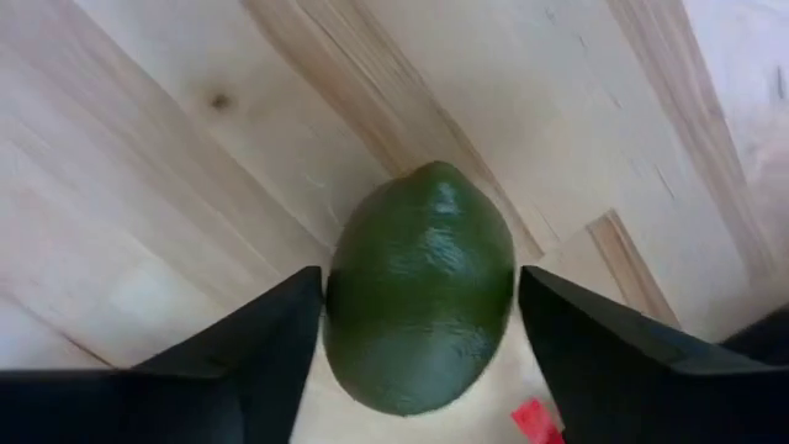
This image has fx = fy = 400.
> Depth of the dark green fruit from the viewer? A rough figure will do.
4 inches
